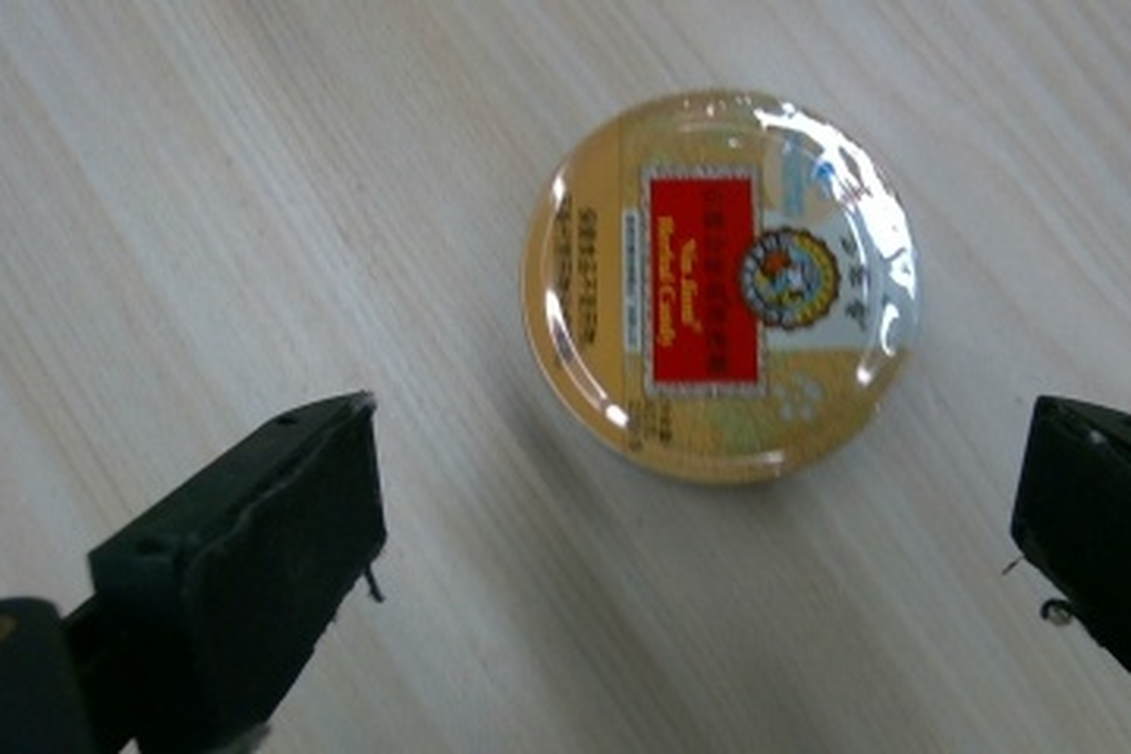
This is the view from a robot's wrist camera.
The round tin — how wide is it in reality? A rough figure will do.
7 cm
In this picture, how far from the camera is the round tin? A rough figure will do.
12 cm
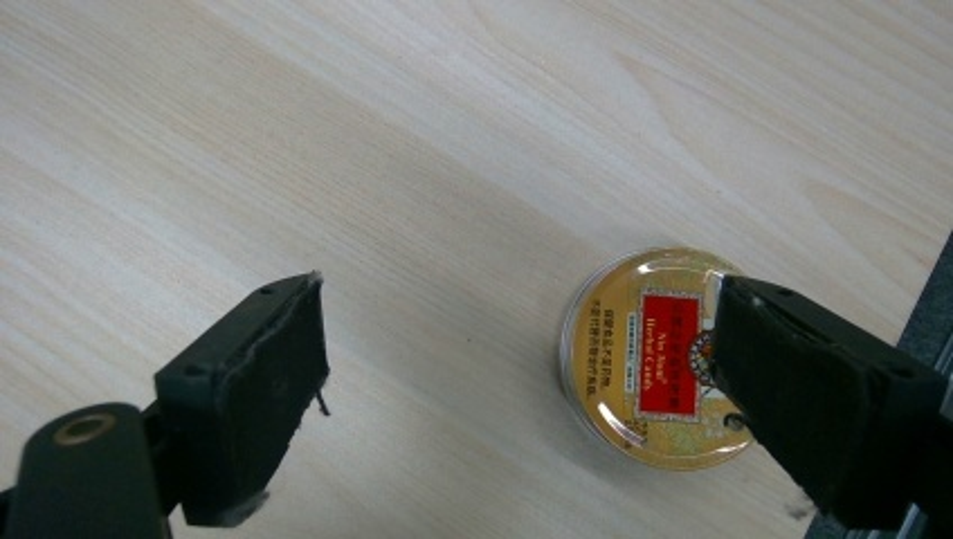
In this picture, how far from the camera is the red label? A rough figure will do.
15 cm
